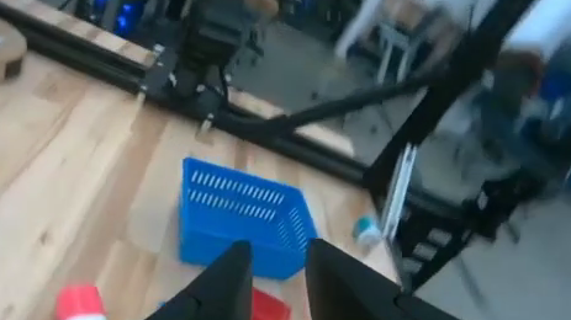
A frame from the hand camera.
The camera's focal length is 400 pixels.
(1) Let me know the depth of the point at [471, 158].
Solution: The camera is 4.4 metres from the point at [471, 158].
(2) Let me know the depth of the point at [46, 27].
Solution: The camera is 0.6 metres from the point at [46, 27].
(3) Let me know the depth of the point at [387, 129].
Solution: The camera is 4.0 metres from the point at [387, 129].
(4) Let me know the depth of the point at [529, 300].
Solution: The camera is 2.6 metres from the point at [529, 300].
